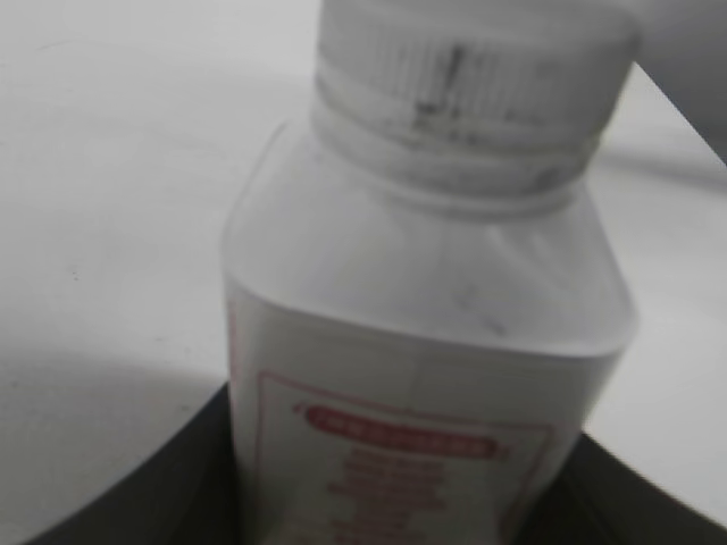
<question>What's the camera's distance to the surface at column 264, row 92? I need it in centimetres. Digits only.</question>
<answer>31.9</answer>
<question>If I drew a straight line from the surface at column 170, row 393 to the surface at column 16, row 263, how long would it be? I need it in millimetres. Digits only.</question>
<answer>74</answer>
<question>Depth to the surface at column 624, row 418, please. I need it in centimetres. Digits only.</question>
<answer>18.0</answer>
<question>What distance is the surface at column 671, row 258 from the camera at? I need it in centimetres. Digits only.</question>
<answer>26.5</answer>
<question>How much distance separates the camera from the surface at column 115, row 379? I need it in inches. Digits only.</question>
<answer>6.1</answer>
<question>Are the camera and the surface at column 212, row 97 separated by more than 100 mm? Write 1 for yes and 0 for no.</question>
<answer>1</answer>
